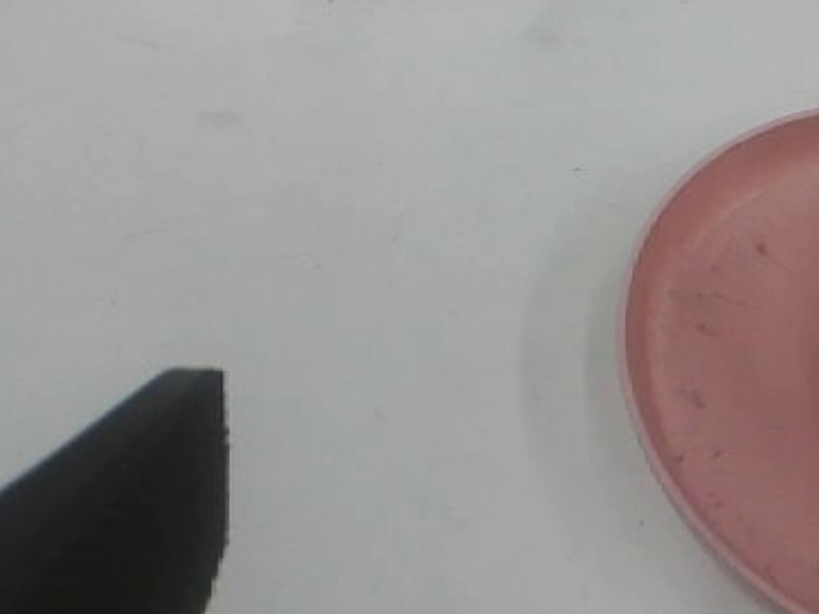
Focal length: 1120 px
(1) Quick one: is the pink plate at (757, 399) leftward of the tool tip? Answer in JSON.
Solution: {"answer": false}
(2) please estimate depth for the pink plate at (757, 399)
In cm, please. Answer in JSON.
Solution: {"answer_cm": 37.8}
